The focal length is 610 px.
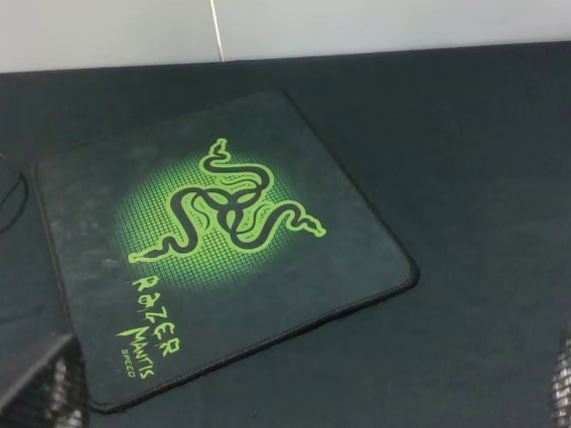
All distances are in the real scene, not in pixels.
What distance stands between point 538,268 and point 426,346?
109 mm

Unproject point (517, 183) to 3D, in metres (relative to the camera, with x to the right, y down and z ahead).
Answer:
(0.191, -0.025, 0.506)

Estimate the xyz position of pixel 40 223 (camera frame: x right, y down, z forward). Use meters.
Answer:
(-0.201, 0.007, 0.512)

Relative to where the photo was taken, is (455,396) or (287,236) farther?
(287,236)

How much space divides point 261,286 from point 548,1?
41.9 centimetres

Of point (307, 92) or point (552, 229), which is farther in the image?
point (307, 92)

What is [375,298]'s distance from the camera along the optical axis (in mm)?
436

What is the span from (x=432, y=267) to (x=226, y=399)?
0.580ft

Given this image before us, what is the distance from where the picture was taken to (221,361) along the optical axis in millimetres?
412

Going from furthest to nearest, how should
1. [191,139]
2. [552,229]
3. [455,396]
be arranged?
[191,139], [552,229], [455,396]

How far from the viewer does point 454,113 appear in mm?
571

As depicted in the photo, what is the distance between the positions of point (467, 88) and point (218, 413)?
15.37 inches

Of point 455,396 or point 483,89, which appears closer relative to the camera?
point 455,396

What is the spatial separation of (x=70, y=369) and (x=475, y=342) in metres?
0.35

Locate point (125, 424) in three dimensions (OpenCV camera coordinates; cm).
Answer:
(-10.0, 13.2, 38.9)

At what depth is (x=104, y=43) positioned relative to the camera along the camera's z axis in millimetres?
642

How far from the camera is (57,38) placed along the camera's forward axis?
2.090 feet

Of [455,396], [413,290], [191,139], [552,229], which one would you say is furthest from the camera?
[191,139]

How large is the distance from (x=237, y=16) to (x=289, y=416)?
1.326 ft

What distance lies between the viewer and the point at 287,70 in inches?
25.00

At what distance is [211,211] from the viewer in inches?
19.84

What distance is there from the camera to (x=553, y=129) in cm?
54.8

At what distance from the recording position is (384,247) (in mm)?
466
